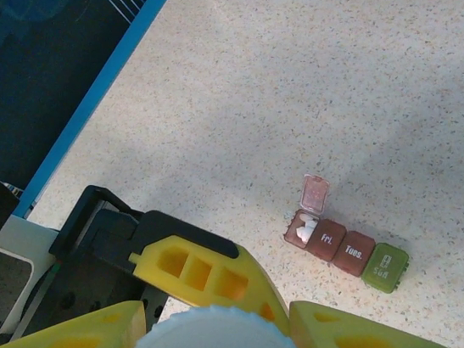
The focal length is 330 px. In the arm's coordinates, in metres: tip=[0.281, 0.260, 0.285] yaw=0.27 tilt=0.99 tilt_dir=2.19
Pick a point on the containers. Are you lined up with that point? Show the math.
Containers: pixel (343, 246)
Spot straight below the gripper: (216, 317)
Error right in the picture ≈ 0.012 m
Error up in the picture ≈ 0.084 m
Picture right, in the arm's axes = (cos(yaw), sin(yaw)) = (cos(0.27), sin(0.27)) = (0.964, 0.267)
Picture up, in the arm's axes = (-sin(yaw), cos(yaw)) = (-0.267, 0.964)
Move = error right × picture right + error up × picture up = 0.012 × (0.964, 0.267) + 0.084 × (-0.267, 0.964) = (-0.011, 0.084) m
Goal = tip + move = (0.281, 0.260) + (-0.011, 0.084) = (0.270, 0.344) m
Length of the move = √((-0.011)² + 0.084²) = 0.085 m
Lined up (within 0.02 m)? 0.085 ≥ 0.02, so no
